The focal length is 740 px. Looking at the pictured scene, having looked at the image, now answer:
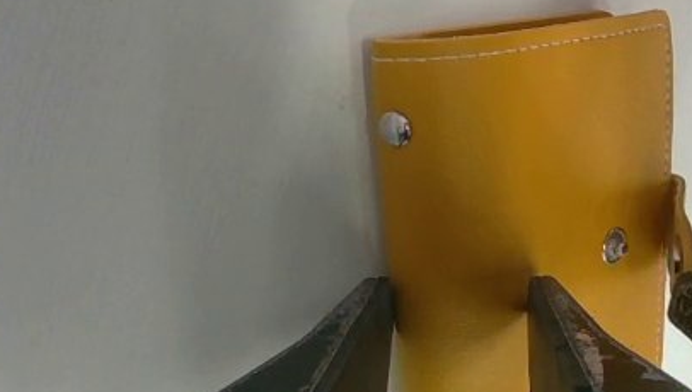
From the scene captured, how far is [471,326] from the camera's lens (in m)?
0.149

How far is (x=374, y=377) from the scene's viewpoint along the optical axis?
121 millimetres

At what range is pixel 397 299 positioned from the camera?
152mm

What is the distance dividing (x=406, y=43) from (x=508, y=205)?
0.123 feet

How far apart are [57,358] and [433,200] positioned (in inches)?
2.71

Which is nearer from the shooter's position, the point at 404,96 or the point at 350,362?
the point at 350,362

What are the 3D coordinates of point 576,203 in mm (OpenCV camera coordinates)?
(49, 2, 152)

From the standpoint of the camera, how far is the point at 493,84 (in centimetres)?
13.5

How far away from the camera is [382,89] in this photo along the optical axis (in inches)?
5.43

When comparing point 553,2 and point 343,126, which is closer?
point 343,126

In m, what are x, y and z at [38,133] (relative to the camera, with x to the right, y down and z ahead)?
(-0.044, -0.009, 0.116)

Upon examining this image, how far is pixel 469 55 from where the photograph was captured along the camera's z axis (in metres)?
0.133

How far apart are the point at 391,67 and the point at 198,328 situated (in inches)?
2.27

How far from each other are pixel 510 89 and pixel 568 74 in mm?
15

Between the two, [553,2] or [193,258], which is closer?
[193,258]

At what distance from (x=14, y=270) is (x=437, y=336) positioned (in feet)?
0.251

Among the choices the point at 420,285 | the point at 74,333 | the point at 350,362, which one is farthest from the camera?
the point at 420,285

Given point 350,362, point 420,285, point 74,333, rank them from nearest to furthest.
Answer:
point 350,362 → point 74,333 → point 420,285

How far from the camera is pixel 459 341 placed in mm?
149

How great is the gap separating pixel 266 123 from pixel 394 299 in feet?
0.151

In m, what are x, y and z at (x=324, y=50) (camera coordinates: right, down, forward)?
(-0.003, -0.027, 0.137)

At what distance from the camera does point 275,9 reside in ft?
0.428

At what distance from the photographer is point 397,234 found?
14.7 cm
